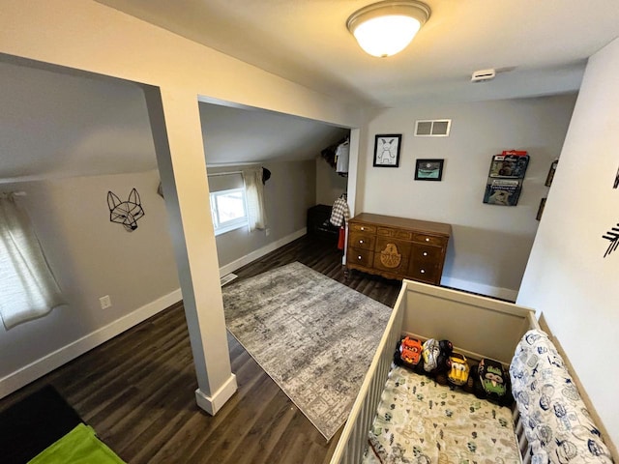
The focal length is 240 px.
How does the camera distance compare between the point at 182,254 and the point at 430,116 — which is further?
the point at 430,116

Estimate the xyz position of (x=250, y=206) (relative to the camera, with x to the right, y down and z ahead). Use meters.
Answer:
(-0.87, -0.38, 3.59)

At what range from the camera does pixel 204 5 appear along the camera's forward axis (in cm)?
85

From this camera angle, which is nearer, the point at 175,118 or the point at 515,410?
the point at 175,118

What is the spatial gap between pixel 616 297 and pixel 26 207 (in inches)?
125

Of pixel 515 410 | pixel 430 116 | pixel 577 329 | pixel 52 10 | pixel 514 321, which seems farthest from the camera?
pixel 430 116

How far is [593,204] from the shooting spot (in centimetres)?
108

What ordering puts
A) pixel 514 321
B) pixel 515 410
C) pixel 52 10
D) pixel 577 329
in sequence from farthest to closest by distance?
pixel 514 321 > pixel 515 410 > pixel 577 329 > pixel 52 10

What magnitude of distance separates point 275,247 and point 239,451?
9.94 feet

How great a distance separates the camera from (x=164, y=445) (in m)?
1.45

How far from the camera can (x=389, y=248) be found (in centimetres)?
291

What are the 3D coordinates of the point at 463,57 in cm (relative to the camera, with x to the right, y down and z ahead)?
(86, -98, 136)

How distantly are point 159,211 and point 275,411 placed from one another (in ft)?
7.00

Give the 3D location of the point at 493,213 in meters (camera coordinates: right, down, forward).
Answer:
(2.06, -0.21, 2.71)

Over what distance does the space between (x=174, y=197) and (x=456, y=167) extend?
114 inches

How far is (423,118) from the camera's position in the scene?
2.83 metres

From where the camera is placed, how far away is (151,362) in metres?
2.00

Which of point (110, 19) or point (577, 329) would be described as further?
point (577, 329)

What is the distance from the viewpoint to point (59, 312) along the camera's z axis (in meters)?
1.93

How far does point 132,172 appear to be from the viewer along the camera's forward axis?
7.32 feet

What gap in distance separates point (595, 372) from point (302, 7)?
1689 mm

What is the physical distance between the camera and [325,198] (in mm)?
4910

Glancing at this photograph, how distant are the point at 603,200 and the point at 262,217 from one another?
10.9ft
